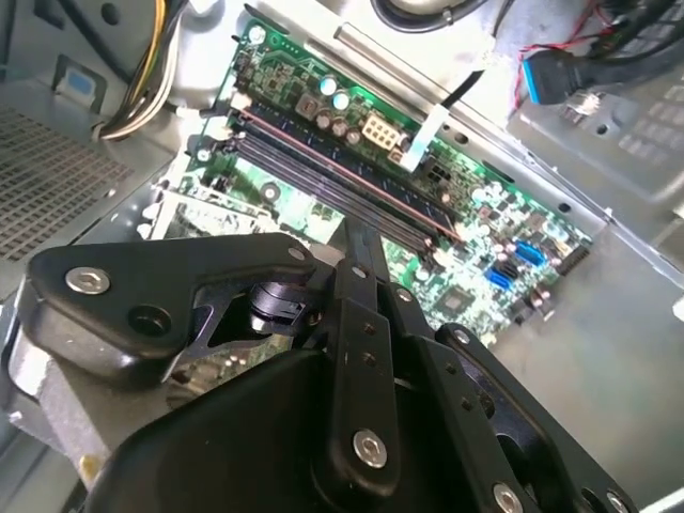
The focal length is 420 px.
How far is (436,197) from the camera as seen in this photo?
0.839 feet

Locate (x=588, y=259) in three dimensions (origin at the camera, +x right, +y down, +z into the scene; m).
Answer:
(0.161, 0.002, 0.273)

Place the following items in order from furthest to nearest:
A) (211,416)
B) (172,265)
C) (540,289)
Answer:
(540,289), (172,265), (211,416)

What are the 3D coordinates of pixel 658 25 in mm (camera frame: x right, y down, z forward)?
(120, -87, 159)

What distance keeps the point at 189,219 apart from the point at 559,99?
216 mm

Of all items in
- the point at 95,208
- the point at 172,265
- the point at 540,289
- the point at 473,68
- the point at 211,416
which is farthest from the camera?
the point at 540,289

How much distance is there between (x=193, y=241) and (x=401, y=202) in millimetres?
153

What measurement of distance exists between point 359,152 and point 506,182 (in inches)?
3.56

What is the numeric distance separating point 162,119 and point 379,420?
0.234 metres

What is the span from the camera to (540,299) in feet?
0.931

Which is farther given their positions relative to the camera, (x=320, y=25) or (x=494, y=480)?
(x=320, y=25)

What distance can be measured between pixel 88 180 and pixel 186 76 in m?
0.081

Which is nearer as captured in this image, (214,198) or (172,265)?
(172,265)

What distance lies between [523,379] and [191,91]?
27.2cm

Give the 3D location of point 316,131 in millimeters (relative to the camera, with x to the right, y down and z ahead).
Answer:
(-14, -69, 235)

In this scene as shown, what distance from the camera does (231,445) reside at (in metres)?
0.061

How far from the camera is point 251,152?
0.241m

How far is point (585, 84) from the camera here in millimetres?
176

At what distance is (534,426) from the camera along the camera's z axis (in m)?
0.091

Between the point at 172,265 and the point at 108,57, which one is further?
the point at 108,57

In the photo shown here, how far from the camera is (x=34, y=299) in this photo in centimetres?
6.3

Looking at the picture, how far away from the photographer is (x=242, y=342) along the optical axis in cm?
10.6

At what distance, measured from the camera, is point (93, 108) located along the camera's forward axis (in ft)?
0.797
